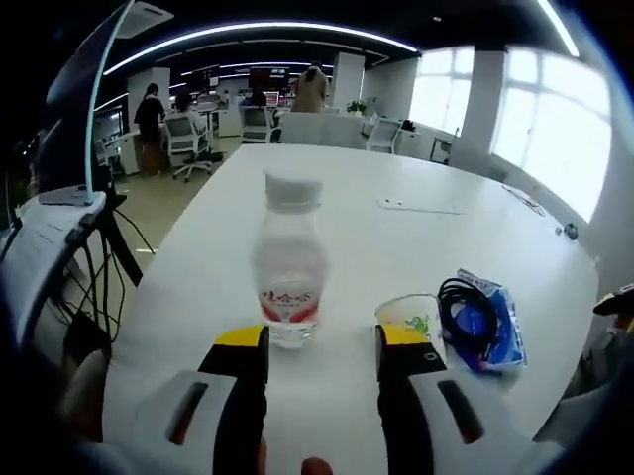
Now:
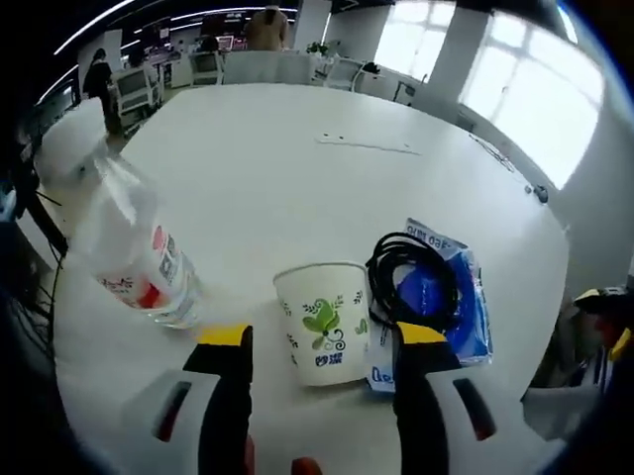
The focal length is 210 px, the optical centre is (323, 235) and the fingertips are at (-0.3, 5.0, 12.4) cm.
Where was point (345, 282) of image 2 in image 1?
[429, 306]
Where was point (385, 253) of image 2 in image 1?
[445, 294]
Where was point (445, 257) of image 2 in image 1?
[487, 295]
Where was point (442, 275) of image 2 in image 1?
[485, 308]
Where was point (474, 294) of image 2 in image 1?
[509, 321]
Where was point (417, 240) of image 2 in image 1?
[467, 284]
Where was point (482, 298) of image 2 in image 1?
[516, 324]
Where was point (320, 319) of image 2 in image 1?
[416, 329]
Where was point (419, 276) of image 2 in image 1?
[469, 310]
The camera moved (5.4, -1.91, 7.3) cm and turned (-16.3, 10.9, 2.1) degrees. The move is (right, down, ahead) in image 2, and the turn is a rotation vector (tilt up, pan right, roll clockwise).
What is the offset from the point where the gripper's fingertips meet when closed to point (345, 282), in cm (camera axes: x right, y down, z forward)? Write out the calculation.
Same point in image 1: (429, 306)
Lens distortion: too large to triangulate
Depth by eye ≈ 13.3 cm
Right of the camera = (x - centre x) * depth / focal length = (345 - 323) * 13.3 / 210 = 1.4 cm
Down from the camera = (y - centre y) * depth / focal length = (282 - 235) * 13.3 / 210 = 3.0 cm
Offset = (right, down, depth) - fingertips = (1.4, 3.0, 13.3) - (-0.3, 5.0, 12.4) = (1.7, -2.0, 0.9) cm
Between the fingers? no
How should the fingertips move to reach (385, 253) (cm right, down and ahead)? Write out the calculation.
Same point in image 1: (445, 294)
Lens distortion: too large to triangulate
Depth by eye ≈ 21.2 cm
Right of the camera ≈ 6.6 cm
Down from the camera ≈ 1.9 cm
Offset = (right, down, depth) - fingertips = (6.6, 1.9, 21.2) - (-0.3, 5.0, 12.4) = (6.9, -3.1, 8.8) cm
Between the fingers? no
